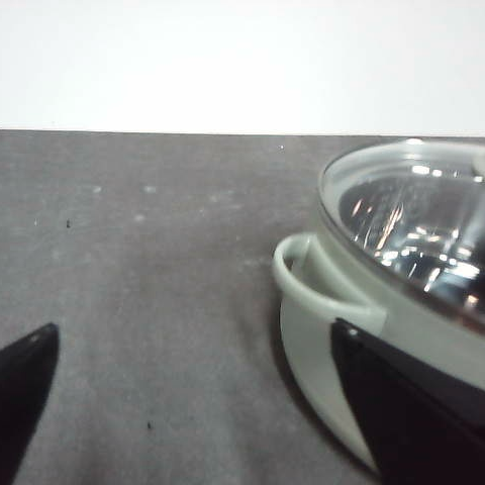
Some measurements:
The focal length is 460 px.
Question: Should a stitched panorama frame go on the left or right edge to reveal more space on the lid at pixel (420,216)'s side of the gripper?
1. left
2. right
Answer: 2

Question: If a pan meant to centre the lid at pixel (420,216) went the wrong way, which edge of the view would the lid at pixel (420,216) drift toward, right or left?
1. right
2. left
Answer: 1

